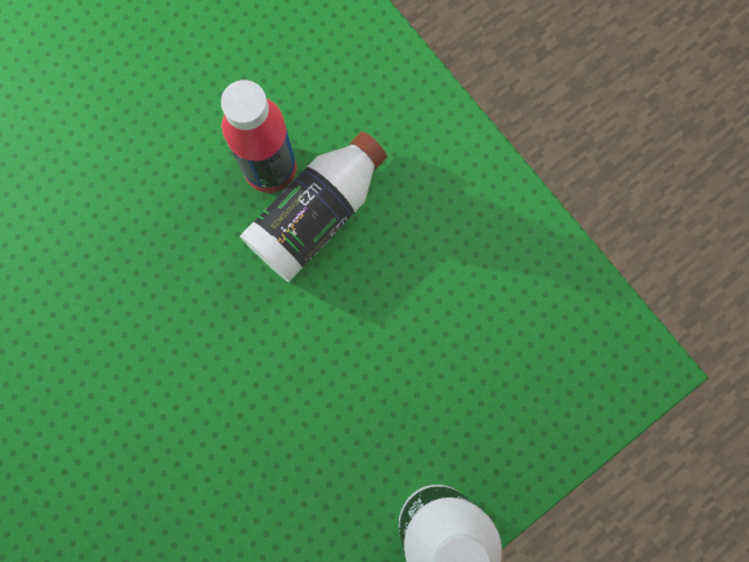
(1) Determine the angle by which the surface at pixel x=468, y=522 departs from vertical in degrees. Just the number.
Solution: 28
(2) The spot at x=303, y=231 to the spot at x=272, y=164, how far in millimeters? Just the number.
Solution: 55
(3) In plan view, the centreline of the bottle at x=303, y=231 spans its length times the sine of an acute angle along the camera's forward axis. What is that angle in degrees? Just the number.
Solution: 48
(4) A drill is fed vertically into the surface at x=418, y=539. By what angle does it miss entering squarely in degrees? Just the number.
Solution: 62
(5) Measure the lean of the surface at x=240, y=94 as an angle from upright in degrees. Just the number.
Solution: 90
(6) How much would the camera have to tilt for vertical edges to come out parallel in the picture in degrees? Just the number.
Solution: 79
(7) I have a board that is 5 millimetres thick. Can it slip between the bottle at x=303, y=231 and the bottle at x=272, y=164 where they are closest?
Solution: Yes
